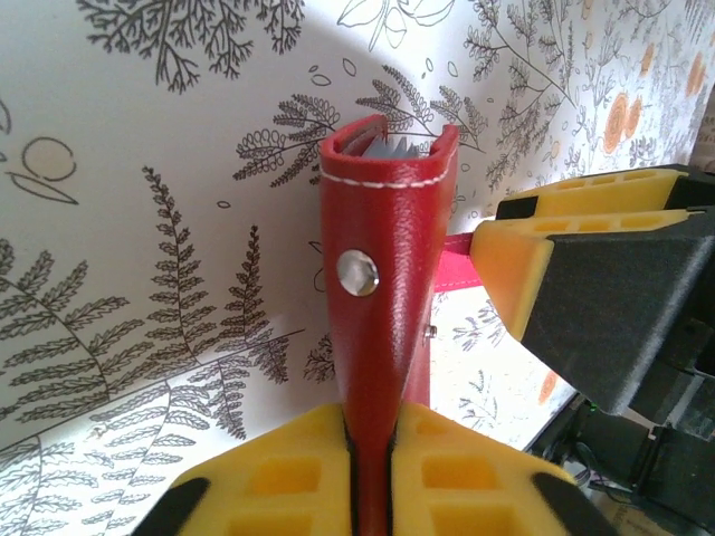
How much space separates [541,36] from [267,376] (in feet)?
0.569

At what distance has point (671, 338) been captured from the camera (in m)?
0.117

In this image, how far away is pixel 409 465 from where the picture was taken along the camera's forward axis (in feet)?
0.216

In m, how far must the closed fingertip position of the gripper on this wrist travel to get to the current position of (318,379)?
0.049

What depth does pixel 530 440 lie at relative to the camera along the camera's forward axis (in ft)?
1.202

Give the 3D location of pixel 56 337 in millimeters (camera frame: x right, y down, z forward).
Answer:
(-57, 13, 81)

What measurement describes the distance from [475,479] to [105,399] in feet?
0.249

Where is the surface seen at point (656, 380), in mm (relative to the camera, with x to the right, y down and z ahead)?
(84, 32, 123)

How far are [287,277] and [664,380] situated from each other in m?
0.110

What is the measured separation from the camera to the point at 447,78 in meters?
0.143

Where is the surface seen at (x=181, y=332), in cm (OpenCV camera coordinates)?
(-4.1, 1.5, 10.0)

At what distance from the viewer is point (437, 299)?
18.1 cm

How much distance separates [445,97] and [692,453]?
39.7cm

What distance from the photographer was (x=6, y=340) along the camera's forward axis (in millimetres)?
75

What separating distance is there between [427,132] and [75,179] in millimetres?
103

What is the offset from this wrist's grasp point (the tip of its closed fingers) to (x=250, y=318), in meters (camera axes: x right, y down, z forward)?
(-0.031, -0.021, 0.020)

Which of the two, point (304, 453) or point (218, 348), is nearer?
point (304, 453)

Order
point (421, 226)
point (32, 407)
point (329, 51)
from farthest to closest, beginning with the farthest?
1. point (329, 51)
2. point (32, 407)
3. point (421, 226)

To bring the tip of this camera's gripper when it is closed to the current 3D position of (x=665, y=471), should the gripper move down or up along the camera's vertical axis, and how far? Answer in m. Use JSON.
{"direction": "down", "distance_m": 0.141}

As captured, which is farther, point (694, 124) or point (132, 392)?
point (694, 124)

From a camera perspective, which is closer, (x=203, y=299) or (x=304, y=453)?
(x=304, y=453)

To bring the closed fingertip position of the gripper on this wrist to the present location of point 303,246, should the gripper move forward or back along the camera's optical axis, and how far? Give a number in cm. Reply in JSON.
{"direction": "forward", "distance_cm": 2.5}

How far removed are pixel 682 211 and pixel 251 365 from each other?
0.124 metres

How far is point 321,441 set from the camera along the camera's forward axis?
0.074 meters

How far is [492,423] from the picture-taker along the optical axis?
0.279 m

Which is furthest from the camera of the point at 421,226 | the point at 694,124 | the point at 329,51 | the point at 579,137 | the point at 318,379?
the point at 694,124

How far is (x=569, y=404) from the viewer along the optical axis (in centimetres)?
43.4
